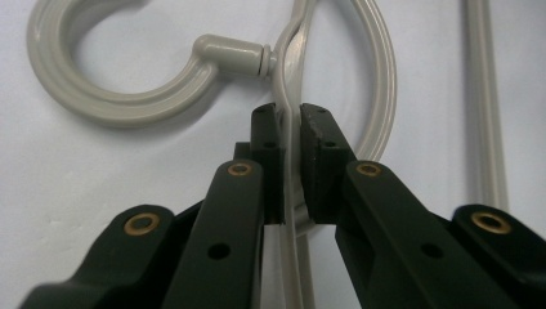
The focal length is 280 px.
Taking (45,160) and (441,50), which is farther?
(441,50)

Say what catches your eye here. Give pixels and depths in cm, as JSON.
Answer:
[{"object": "hook", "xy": [121, 97], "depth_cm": 10.0}]

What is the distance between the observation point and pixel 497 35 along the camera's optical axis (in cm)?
14.9

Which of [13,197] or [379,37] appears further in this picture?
[379,37]

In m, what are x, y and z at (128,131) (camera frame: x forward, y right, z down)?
(0.102, -0.053, -0.008)

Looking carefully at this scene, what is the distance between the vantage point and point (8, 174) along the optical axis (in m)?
0.091

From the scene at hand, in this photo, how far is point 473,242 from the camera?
0.058 metres

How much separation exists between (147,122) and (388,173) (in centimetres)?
8.3

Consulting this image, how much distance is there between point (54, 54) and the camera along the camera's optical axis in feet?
0.327

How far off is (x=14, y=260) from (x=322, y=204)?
3.86 inches

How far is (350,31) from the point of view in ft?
0.427

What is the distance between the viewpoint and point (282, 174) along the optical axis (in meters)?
0.085

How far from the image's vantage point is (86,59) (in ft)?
0.340

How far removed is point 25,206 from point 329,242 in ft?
0.347

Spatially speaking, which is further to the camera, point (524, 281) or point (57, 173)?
point (57, 173)

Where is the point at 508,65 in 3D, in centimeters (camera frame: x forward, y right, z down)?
(14.7, 12.4, -4.7)

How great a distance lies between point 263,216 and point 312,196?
0.080 feet

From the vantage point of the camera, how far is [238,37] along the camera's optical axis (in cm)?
11.8
